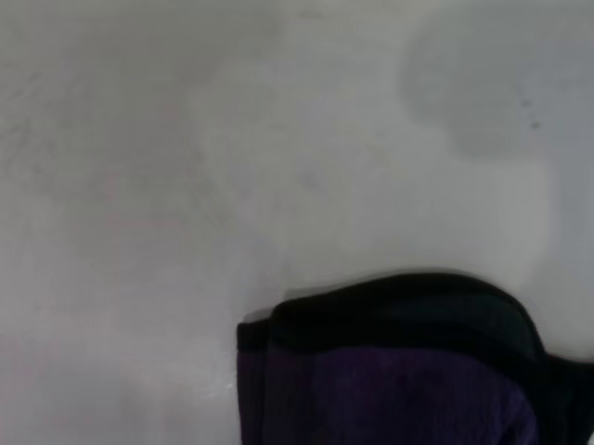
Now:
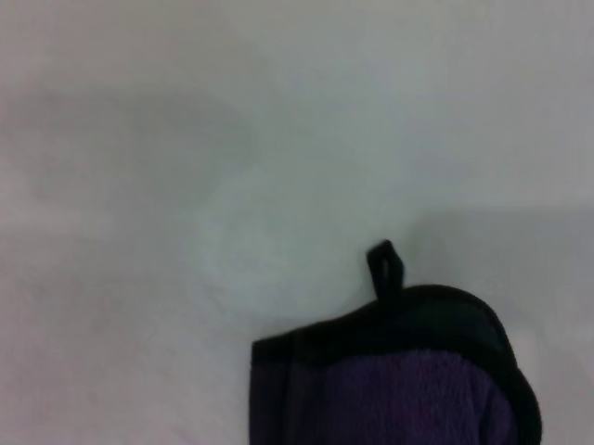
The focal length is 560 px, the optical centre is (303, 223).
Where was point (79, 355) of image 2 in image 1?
[172, 111]
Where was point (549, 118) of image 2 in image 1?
out of view
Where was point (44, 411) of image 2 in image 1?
[147, 174]
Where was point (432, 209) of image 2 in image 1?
out of view
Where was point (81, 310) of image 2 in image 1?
[163, 60]
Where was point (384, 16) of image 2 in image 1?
out of view
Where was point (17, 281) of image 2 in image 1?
[83, 34]
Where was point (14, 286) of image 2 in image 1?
[81, 41]
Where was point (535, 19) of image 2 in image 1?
out of view
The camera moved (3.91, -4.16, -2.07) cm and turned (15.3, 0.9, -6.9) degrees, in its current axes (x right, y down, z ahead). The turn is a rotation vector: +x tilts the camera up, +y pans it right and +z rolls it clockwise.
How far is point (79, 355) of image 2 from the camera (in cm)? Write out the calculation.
In image 1: (172, 111)
Lens distortion: small
Without the rotation = (172, 111) rotated by (-15.3, -0.9, 6.9) degrees = (171, 246)
Shift in y = 246 - 355 = -109 px
Pixels from centre = 246 - 223 = 23 px
Depth = (focal length × move down - pixels from centre × move ahead) / shift = (560 × (-4.16) - 23 × (-2.07)) / (-109) = (-2329.6 - (-47.61)) / (-109) = -2281.99 / (-109) = 20.9 cm
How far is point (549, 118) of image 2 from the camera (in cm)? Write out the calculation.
In image 1: out of view, so can't triangulate
Depth by eye ≈ 25.1 cm
